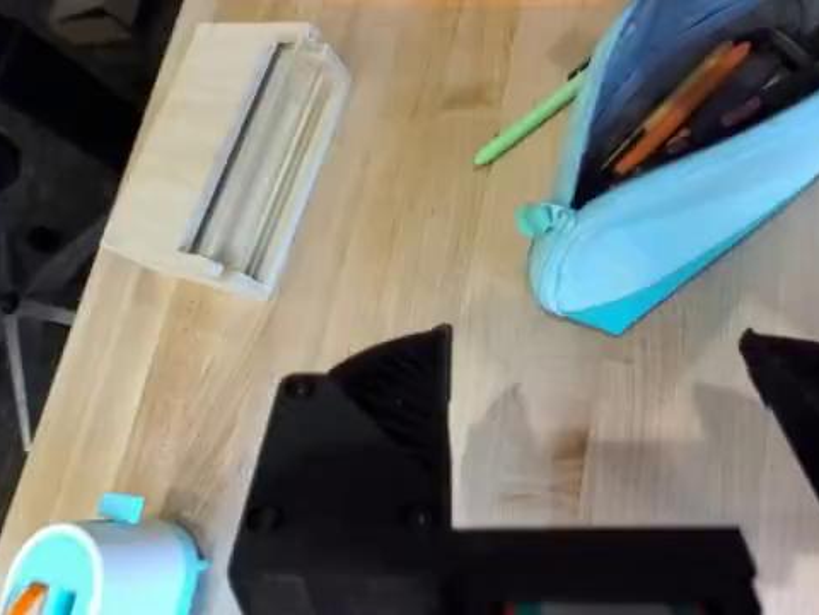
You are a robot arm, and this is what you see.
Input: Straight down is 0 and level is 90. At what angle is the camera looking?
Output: 27°
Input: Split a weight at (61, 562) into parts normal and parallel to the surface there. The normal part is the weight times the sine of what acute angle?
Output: 90°
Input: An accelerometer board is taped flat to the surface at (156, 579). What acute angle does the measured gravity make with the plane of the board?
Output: 9°
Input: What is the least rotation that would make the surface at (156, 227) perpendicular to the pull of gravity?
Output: 6°
